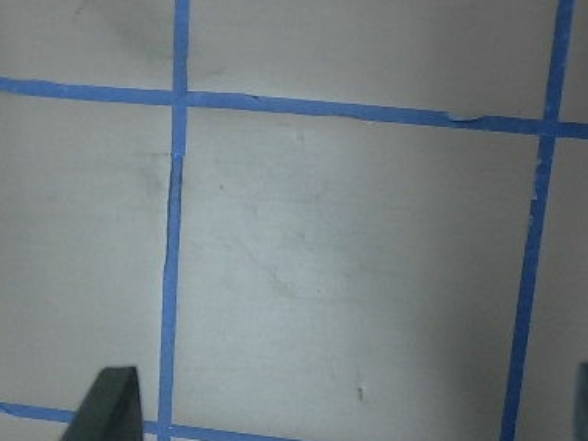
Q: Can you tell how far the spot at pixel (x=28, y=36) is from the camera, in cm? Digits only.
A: 47.9
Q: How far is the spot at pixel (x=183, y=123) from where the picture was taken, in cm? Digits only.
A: 47.9
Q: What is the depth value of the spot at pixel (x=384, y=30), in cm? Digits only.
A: 45.5
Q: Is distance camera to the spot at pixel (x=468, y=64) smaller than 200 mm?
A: no
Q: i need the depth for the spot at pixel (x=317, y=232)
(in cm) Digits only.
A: 48.4
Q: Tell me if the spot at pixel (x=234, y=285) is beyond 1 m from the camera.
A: no
